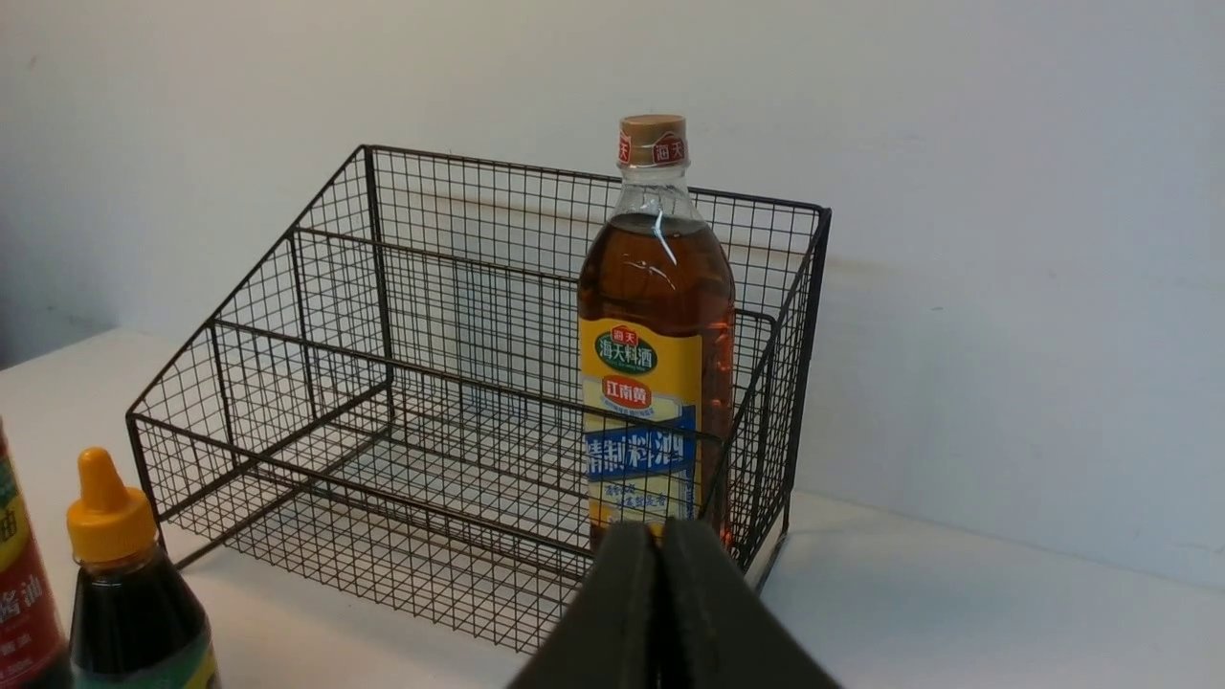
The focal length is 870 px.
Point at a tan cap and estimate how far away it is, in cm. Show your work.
Location: (653, 146)
Edge pixels: (619, 140), (685, 140)
Size in pixels = 685 - 619 = 66 px
Actual size ≈ 3.3 cm
Depth = focal length · actual size / size in pixels = 870 · 3.3 / 66 = 43.5 cm
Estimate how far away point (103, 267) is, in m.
0.935
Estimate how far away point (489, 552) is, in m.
0.585
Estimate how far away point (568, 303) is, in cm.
69.0
